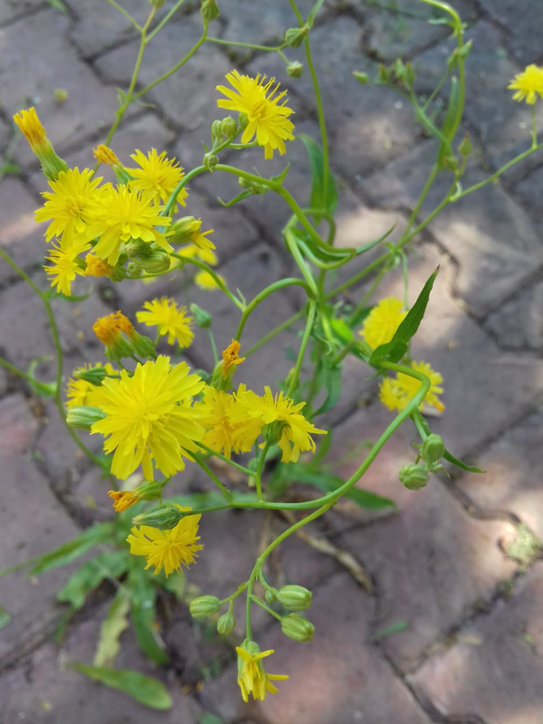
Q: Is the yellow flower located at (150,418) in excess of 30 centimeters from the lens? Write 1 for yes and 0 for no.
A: 0
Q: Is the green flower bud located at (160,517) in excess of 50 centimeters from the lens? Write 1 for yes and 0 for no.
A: 0
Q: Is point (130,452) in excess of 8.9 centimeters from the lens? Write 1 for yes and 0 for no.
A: 1
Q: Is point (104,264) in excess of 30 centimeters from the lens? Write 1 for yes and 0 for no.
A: 0
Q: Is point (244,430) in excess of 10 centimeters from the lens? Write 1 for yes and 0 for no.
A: 1
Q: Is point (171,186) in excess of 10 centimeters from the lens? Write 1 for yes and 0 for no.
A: 1
